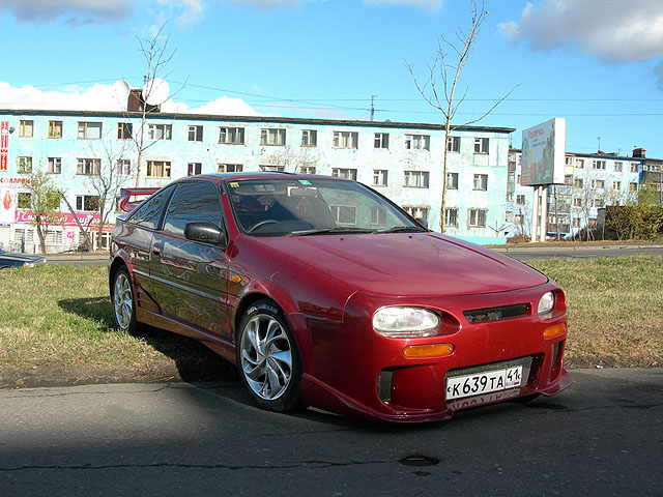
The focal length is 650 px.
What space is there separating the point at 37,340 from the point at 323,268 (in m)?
3.06

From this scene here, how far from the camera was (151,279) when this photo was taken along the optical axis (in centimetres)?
535

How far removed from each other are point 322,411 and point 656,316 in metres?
4.65

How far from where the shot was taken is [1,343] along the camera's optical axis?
5312mm

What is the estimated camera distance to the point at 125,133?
5038cm

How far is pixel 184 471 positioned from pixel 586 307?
5775 millimetres

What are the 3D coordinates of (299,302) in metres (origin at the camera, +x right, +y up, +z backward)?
(-0.17, -0.30, -3.59)

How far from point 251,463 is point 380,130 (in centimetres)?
4992

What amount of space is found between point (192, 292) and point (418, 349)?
205 cm

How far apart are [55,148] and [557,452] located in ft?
174

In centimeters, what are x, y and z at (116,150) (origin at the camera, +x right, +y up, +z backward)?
(-1664, 758, -5034)

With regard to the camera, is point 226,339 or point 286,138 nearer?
point 226,339

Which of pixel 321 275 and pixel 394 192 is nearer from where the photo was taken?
pixel 321 275

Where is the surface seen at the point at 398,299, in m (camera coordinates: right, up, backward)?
(0.34, -0.26, -3.28)

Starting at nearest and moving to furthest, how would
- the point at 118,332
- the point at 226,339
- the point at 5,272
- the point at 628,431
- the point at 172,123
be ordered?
the point at 628,431, the point at 226,339, the point at 118,332, the point at 5,272, the point at 172,123

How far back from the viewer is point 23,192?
161 feet

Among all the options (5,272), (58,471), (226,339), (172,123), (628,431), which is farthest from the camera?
(172,123)

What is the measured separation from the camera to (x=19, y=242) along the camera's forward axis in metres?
50.3

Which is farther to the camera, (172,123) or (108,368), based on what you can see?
(172,123)

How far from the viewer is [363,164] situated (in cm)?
5181

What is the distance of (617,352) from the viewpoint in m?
5.42

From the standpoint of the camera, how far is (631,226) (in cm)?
4322

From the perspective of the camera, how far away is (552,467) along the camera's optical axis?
9.48ft
